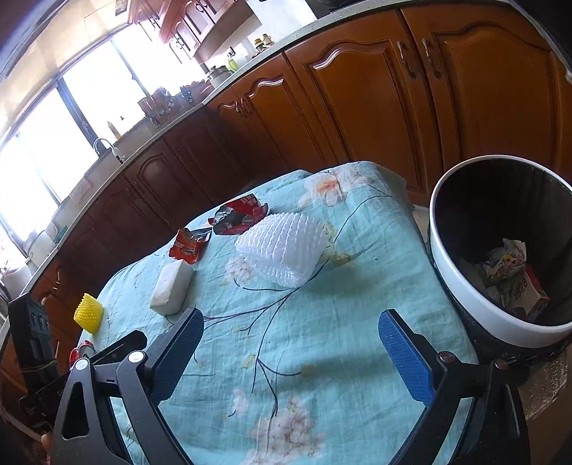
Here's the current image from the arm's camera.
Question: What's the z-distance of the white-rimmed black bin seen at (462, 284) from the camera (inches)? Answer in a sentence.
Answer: The camera is separated from the white-rimmed black bin seen at (462, 284) by 4.3 inches.

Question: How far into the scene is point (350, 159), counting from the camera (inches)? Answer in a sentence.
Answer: Point (350, 159) is at a depth of 33.8 inches.

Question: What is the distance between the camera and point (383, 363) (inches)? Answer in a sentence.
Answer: The picture puts point (383, 363) at a depth of 4.7 inches.

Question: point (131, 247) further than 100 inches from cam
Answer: no

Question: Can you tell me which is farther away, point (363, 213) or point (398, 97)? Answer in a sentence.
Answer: Of point (363, 213) and point (398, 97), the one with the larger depth is point (398, 97).

